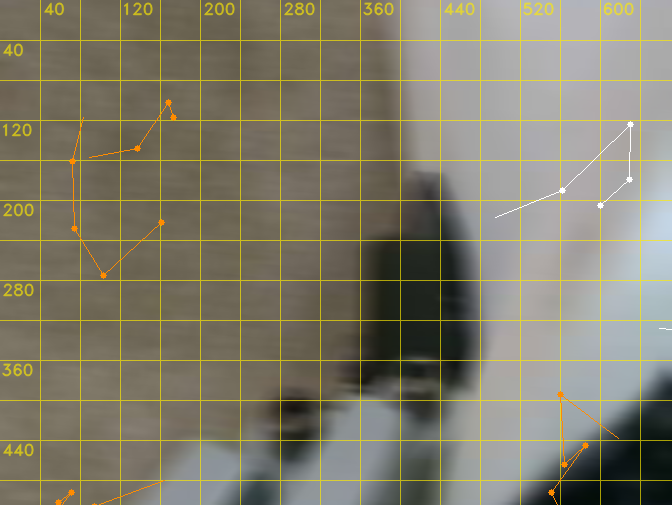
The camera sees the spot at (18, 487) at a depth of 303 mm.
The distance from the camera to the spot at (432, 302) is 109 mm.
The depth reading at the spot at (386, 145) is 382 mm.
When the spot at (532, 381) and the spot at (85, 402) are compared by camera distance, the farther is the spot at (85, 402).
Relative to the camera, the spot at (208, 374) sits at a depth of 340 mm.
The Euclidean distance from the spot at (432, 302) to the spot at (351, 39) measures 280 mm.
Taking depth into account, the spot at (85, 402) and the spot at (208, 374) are 60 mm apart.
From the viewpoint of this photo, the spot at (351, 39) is 371 mm away.
